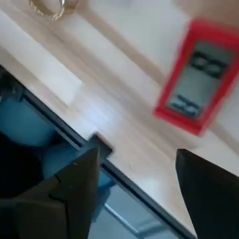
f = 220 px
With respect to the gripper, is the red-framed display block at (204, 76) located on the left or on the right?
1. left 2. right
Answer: 2
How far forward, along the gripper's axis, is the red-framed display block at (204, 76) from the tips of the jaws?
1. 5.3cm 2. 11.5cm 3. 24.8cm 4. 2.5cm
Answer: 4
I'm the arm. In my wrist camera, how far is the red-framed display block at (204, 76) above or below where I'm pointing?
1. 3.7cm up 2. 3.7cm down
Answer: 1
